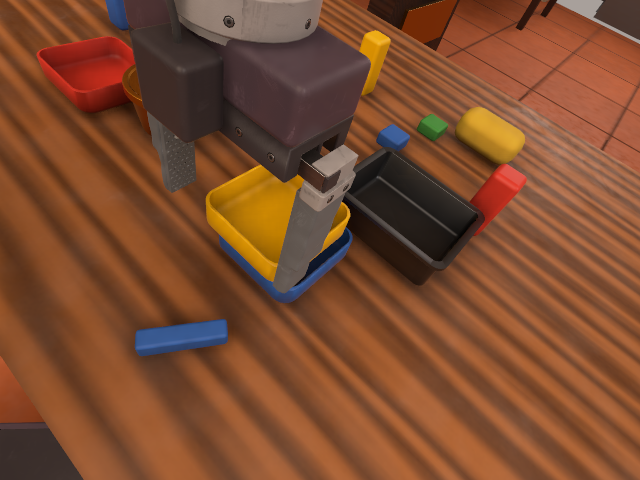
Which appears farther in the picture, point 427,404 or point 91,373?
point 427,404

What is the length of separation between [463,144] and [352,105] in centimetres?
43.6

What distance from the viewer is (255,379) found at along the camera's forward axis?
277mm

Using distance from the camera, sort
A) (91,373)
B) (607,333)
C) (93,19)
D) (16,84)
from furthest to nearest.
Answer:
1. (93,19)
2. (16,84)
3. (607,333)
4. (91,373)

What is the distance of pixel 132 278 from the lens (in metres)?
0.304

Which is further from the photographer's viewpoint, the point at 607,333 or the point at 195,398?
the point at 607,333

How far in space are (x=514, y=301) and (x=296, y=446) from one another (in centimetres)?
27.0

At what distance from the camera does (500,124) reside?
1.629 feet

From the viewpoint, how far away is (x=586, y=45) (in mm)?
3568

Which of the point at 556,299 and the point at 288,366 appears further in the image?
the point at 556,299

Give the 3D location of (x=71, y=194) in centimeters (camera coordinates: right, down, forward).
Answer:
(-23.8, -4.4, 34.0)

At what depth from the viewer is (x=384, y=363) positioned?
30.8 centimetres

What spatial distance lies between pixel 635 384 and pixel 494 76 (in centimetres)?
285.2

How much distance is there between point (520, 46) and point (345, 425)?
384.7cm

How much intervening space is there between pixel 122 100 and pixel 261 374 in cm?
35.9

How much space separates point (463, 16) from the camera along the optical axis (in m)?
3.289

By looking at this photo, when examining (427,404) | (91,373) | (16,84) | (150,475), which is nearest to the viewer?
(150,475)

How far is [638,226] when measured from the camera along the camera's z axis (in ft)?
1.674

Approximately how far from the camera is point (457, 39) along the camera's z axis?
115.15 inches

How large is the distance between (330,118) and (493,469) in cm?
29.2

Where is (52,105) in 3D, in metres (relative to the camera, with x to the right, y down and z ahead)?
(-0.304, -0.153, 0.403)

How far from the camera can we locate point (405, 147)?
502 mm

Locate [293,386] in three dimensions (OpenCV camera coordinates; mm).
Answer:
(-21, 116, 280)
